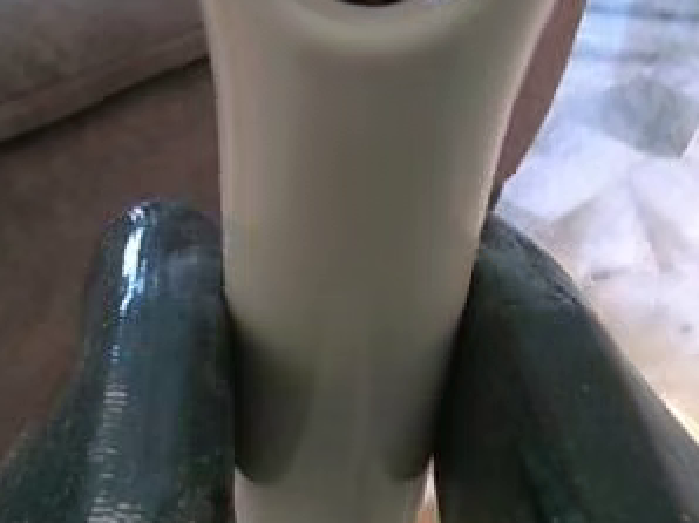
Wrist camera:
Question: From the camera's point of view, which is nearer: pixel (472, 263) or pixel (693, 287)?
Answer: Going with pixel (472, 263).

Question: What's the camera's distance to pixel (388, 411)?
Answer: Around 0.084 m.

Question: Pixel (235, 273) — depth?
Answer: It's roughly 0.077 m from the lens.

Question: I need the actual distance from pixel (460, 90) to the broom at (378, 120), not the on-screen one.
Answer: My estimate is 0.006 m.

